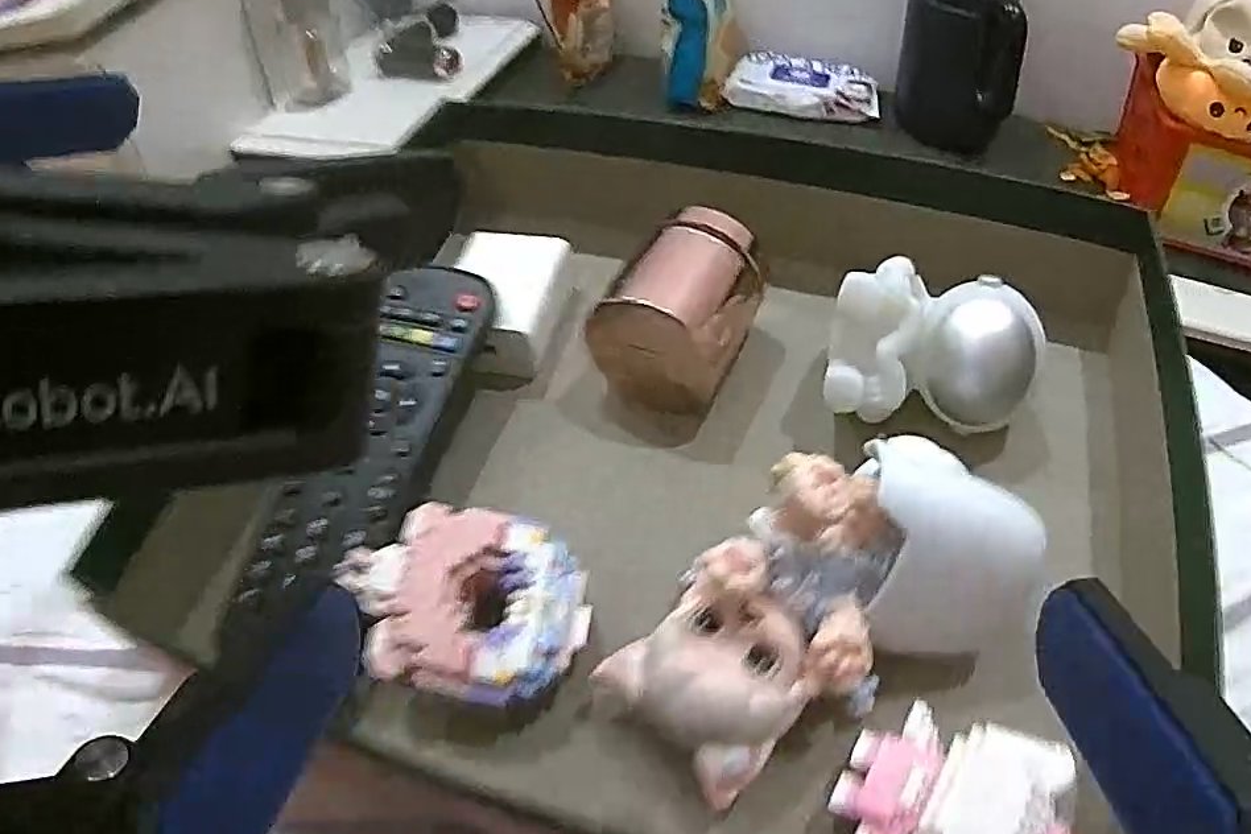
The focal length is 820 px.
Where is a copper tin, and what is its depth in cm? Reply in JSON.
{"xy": [676, 323], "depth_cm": 24.0}
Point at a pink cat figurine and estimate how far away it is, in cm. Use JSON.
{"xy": [715, 673], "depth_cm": 17.2}
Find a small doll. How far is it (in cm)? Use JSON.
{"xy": [821, 521], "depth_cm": 17.9}
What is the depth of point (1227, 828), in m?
0.057
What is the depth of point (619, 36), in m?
1.107
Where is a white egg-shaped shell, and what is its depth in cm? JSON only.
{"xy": [953, 548], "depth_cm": 17.9}
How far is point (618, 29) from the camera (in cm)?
110.1
